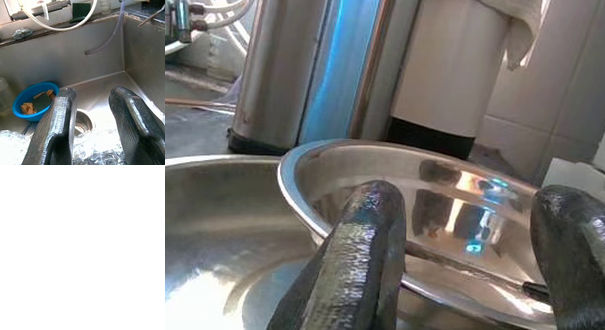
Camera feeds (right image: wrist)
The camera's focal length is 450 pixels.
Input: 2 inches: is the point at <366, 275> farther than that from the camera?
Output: Yep.
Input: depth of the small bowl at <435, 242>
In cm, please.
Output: About 21.2 centimeters.
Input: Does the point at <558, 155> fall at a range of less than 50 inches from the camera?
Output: Yep.
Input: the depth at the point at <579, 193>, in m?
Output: About 0.088 meters.
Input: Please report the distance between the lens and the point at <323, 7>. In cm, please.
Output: About 30.3 centimeters.
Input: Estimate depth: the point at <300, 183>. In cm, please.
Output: About 17.6 centimeters.
